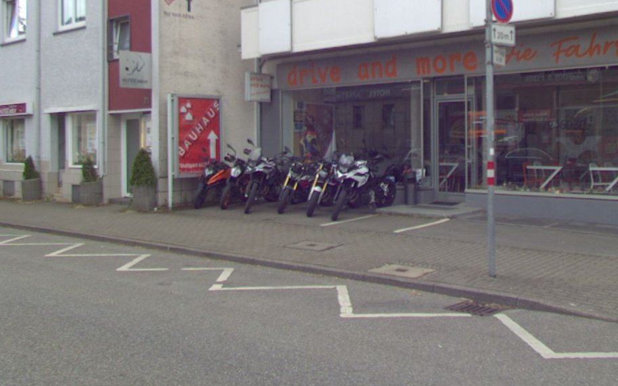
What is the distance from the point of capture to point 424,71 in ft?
44.5

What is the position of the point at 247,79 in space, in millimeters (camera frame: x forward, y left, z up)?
(16366, 1466, 2686)

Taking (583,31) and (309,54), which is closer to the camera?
(583,31)

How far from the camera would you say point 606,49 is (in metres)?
11.0

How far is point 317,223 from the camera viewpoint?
12.5m

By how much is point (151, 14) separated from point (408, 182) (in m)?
7.00

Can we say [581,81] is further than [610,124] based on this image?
No

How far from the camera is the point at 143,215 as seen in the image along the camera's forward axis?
1537cm

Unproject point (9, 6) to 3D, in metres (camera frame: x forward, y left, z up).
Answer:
(21.32, 9.31, 5.68)

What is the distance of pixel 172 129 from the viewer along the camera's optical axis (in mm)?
15328

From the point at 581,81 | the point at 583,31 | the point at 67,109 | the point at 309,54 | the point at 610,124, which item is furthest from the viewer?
the point at 67,109

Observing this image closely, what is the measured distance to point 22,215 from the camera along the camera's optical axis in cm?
1692

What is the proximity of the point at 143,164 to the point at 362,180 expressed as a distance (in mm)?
5427

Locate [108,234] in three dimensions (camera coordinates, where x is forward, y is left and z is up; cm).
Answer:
(1276, 365, -73)

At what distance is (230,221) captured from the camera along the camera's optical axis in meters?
13.5

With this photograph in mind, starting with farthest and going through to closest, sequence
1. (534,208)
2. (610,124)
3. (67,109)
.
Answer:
(67,109) → (610,124) → (534,208)

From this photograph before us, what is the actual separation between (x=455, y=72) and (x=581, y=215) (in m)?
3.58

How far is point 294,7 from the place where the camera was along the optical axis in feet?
47.8

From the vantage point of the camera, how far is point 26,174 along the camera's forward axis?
765 inches

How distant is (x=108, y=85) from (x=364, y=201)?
309 inches

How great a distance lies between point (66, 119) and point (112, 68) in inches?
96.6

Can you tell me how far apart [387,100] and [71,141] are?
29.6ft
